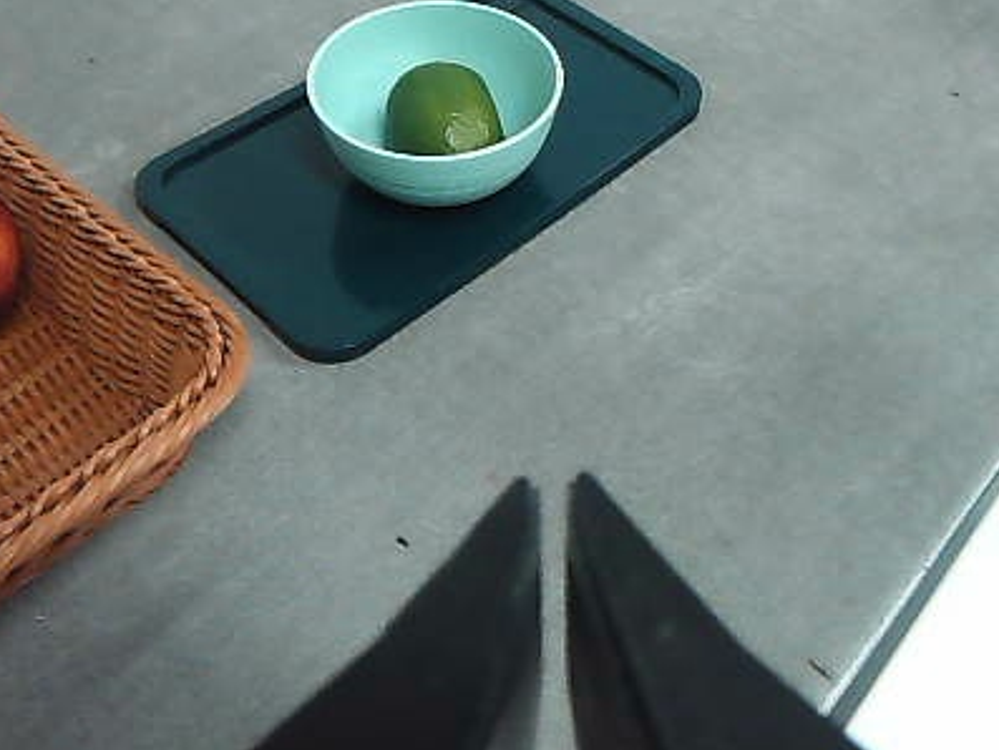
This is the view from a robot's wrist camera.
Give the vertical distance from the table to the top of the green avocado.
5.4 cm
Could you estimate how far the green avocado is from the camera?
53.4 cm
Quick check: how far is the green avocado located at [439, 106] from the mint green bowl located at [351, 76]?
5.7 cm
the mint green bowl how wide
11.6 cm
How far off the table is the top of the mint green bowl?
5.6 cm
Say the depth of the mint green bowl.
56.2 cm
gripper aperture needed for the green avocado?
5.1 cm
